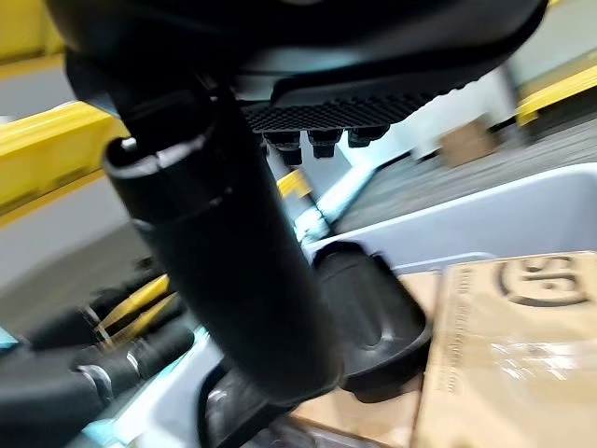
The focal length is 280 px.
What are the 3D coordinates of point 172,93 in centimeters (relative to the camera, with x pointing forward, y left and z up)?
(5.1, 2.2, 2.5)

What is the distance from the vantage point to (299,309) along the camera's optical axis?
0.249 ft

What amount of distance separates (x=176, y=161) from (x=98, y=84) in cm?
1.9

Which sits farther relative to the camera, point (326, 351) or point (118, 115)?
point (326, 351)

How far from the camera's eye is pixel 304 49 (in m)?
0.050

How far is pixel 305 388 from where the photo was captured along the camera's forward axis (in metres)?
0.089

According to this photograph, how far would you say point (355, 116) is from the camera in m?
0.076

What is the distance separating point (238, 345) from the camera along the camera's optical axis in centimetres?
7.6

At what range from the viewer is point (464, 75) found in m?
0.056

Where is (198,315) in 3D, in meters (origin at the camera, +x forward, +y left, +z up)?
(0.071, 0.025, -0.021)

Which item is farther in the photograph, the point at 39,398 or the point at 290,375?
the point at 39,398

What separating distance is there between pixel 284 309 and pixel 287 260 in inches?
0.52

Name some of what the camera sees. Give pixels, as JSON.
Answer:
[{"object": "cardboard box", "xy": [504, 327]}]

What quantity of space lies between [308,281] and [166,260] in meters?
0.036

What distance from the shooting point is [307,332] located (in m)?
0.080

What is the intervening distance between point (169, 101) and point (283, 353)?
0.067 metres

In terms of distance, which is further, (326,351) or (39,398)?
(39,398)

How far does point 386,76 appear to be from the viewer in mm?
58
